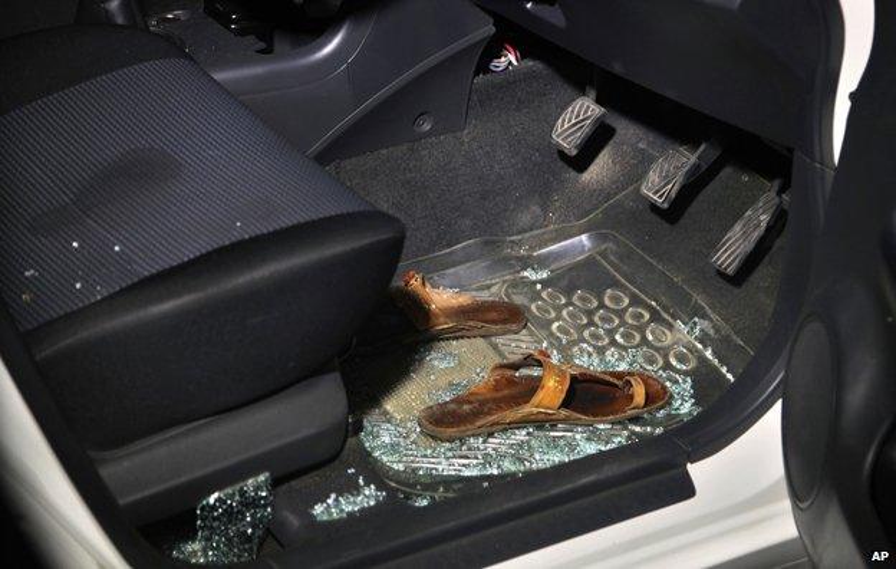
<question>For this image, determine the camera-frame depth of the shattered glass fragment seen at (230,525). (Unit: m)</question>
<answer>1.771 metres.</answer>
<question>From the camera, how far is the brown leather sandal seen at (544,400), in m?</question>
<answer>2.033 metres.</answer>
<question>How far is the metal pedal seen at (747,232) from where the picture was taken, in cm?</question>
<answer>213.5 centimetres.</answer>
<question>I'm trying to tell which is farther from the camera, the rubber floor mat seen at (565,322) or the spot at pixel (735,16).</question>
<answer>The rubber floor mat seen at (565,322).</answer>
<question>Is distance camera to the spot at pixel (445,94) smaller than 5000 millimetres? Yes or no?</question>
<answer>Yes.</answer>
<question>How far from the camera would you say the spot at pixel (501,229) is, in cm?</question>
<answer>235.5 centimetres.</answer>
